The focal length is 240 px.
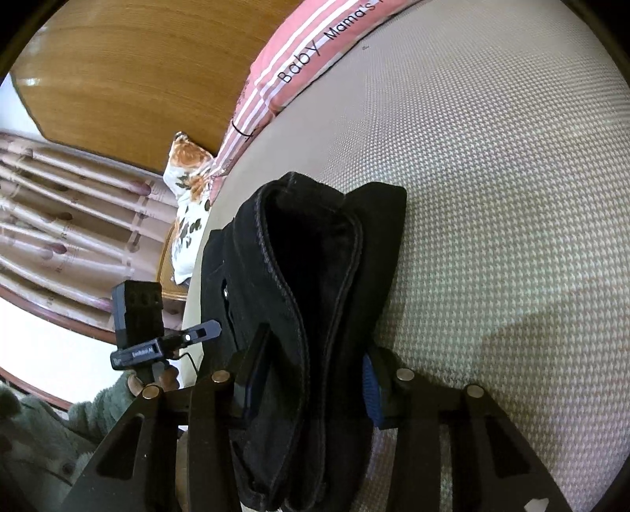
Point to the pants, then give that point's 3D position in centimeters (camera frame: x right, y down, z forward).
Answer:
[315, 276], at (0.1, 0.4, 10.3)

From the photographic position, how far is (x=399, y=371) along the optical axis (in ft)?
0.25

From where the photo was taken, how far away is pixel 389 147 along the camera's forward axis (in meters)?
0.14

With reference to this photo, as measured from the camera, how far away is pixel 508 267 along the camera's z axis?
67mm

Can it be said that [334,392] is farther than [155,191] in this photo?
No

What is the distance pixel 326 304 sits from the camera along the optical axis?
0.321 feet

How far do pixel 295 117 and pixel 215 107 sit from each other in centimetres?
48.3

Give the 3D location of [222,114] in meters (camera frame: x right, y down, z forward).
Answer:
(-0.283, -0.482, 0.615)

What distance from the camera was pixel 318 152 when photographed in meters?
0.21

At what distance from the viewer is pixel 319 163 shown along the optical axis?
20.5 cm

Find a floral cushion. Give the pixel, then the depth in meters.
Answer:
(189, 189), 0.911 meters

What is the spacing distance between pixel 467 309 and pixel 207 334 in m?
0.23

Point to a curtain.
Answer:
[59, 221]

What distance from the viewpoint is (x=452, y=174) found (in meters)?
0.10

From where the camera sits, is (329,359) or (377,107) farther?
(377,107)

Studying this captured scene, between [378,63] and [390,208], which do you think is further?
[378,63]

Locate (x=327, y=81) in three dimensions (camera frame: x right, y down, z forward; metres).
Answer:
(0.021, -0.246, 0.251)

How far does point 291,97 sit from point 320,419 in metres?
0.43

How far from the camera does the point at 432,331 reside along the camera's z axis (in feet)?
0.29

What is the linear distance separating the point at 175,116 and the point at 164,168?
18.19 inches
